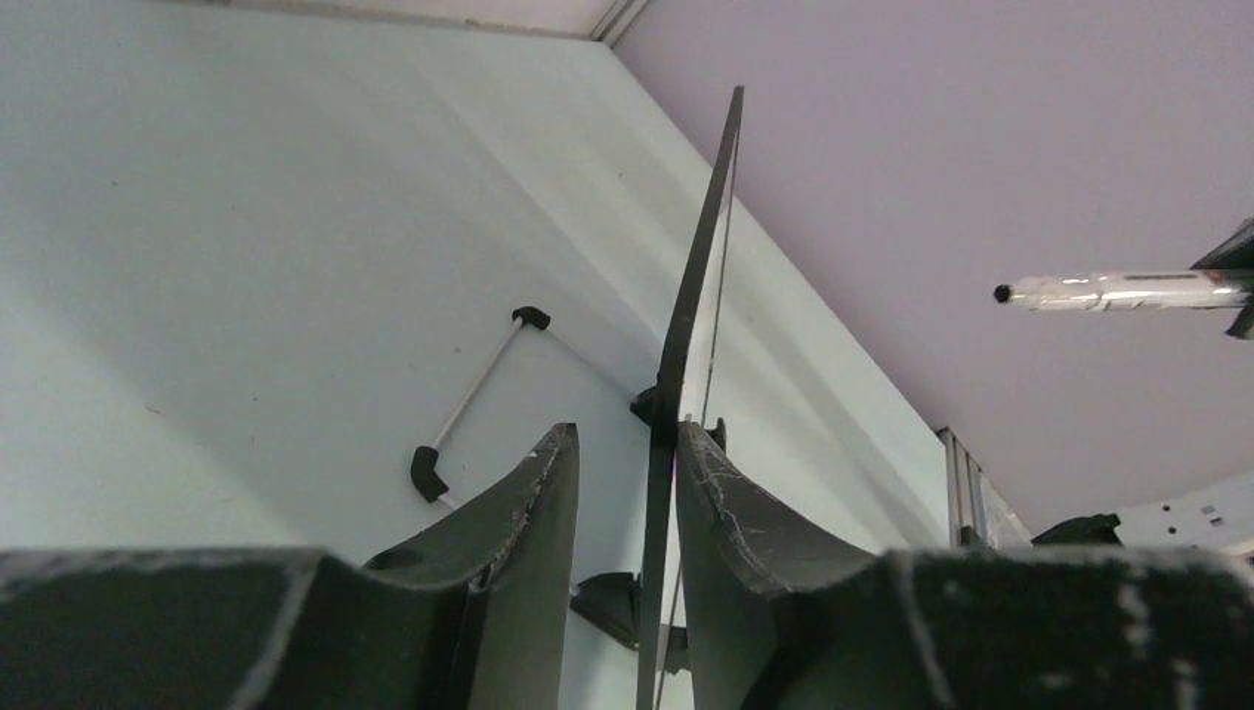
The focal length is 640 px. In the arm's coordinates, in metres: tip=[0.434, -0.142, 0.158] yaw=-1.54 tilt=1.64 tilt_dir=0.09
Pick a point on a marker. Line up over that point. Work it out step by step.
Marker: at (1173, 289)
Spot straight below the gripper: (624, 437)
Gap right in the picture ≈ 0.105 m
Gap up in the picture ≈ 0.039 m
Picture right, in the arm's axes = (cos(yaw), sin(yaw)) = (cos(-1.54), sin(-1.54)) = (0.031, -1.000)
Picture up, in the arm's axes = (-sin(yaw), cos(yaw)) = (1.000, 0.031)
Move = gap right · picture right + gap up · picture up = 0.105 · (0.031, -1.000) + 0.039 · (1.000, 0.031) = (0.042, -0.104) m
Target = tip + move = (0.434, -0.142) + (0.042, -0.104) = (0.476, -0.246) m
Length of the move = √(0.042² + (-0.104)²) = 0.112 m
Lined up to begin with (within 0.02 m)? 0.112 ≥ 0.02, so no
